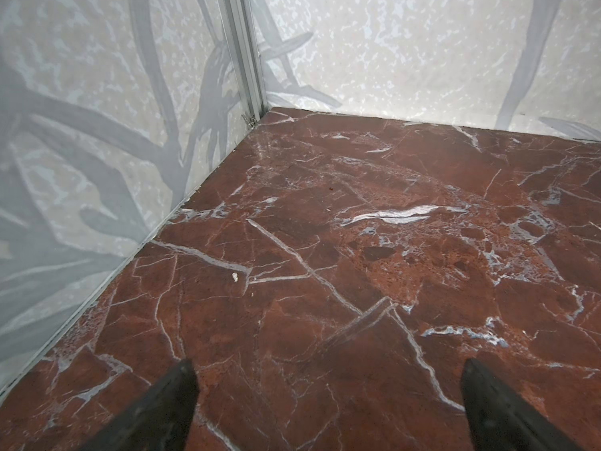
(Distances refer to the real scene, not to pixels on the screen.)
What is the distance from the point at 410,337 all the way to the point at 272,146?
0.893 feet

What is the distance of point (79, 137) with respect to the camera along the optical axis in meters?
0.264

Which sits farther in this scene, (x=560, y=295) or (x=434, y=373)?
(x=560, y=295)

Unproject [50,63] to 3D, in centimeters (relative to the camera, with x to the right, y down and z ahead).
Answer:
(-19.8, -12.1, 23.7)

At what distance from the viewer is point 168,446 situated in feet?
0.283

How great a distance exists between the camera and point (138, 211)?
1.084ft

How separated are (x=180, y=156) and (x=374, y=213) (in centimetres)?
26.5

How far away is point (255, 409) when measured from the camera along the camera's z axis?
0.542 ft

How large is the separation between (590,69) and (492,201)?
0.747 ft

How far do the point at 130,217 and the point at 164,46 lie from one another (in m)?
0.185

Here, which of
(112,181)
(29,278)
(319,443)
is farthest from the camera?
(112,181)

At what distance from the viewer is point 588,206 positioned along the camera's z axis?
0.765 feet

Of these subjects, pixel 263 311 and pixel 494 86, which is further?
pixel 494 86

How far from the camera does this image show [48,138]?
0.802 ft

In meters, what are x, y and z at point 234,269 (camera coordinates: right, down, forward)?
(-0.054, 0.035, 0.235)

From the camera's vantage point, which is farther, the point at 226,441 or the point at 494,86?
the point at 494,86

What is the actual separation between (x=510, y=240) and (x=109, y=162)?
0.389 meters

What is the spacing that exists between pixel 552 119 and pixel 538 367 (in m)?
0.348

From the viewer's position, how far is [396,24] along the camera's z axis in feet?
1.116

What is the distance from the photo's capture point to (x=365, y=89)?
406mm

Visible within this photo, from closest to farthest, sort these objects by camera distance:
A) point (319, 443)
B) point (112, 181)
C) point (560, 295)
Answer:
point (319, 443) < point (560, 295) < point (112, 181)

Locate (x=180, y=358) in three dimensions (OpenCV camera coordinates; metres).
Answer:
(-0.079, 0.083, 0.192)

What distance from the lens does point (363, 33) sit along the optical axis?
36.1 cm
